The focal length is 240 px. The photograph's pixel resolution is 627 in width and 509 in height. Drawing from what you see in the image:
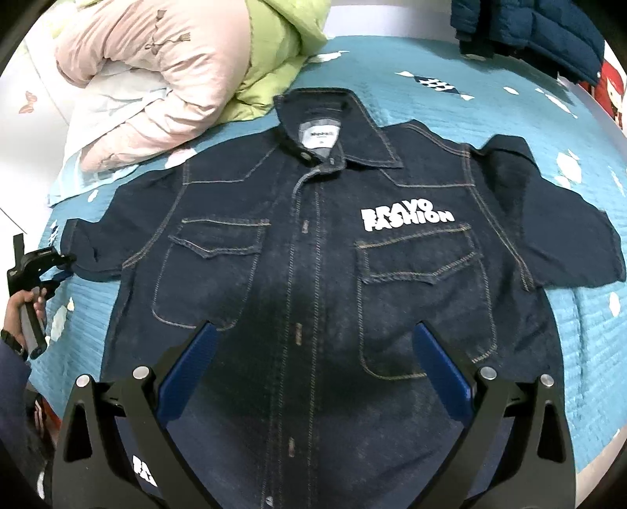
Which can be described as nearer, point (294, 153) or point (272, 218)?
point (272, 218)

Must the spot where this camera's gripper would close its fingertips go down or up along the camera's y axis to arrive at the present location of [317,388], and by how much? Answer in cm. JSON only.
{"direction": "down", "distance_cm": 6.0}

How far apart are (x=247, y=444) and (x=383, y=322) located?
14.7 centimetres

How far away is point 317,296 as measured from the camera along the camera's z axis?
0.194 meters

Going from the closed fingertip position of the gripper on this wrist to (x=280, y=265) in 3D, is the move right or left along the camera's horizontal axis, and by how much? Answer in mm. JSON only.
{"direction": "left", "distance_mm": 30}

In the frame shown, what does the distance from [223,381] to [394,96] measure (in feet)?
1.504

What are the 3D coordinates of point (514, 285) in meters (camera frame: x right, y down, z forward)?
(0.181, 0.026, 0.161)

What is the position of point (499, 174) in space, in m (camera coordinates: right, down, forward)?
(0.215, -0.095, 0.206)

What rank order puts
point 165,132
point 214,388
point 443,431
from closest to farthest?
point 443,431 → point 214,388 → point 165,132

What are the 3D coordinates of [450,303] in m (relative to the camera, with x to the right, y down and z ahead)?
(0.110, 0.038, 0.169)

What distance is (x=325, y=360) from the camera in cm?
16.9

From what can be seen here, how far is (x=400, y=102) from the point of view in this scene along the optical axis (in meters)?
0.316

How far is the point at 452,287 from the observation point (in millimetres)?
175

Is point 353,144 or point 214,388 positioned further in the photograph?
point 353,144

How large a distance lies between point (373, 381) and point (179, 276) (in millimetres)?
211

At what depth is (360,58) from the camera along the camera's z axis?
17.64 inches

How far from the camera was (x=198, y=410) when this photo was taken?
0.521 ft

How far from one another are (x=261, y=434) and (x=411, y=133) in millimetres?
365

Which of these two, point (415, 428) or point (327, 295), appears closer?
point (415, 428)

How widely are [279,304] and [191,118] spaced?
31.7 cm

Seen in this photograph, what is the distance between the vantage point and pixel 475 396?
0.188 feet

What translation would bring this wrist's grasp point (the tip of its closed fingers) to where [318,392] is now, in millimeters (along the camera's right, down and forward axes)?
(3, 63, 28)

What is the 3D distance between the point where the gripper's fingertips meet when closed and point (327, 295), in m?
0.065

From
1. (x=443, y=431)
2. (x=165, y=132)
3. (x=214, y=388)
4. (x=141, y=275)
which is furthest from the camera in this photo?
(x=165, y=132)

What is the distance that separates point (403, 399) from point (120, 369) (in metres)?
0.285

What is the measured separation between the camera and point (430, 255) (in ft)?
0.629

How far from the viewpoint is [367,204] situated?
22.9 centimetres
